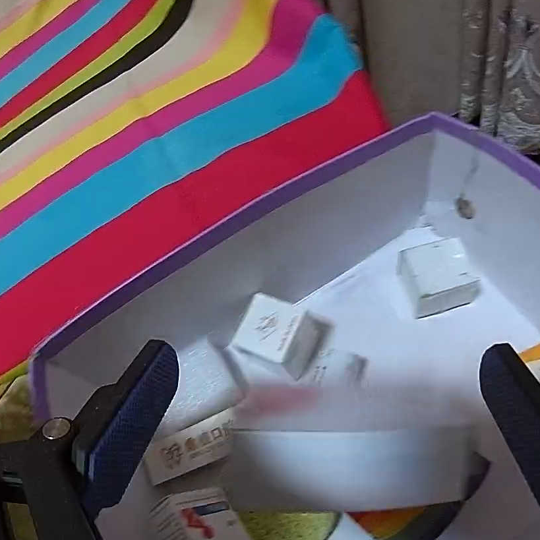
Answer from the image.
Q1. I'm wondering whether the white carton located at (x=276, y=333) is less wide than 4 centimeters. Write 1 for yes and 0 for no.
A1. 0

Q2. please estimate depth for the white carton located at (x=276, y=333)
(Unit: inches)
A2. about 9.8 inches

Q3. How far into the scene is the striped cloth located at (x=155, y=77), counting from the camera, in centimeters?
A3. about 36.3 centimeters

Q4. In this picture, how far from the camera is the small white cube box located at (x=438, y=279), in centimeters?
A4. about 26.6 centimeters

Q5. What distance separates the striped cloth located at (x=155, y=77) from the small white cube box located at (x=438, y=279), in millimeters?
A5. about 324 millimeters

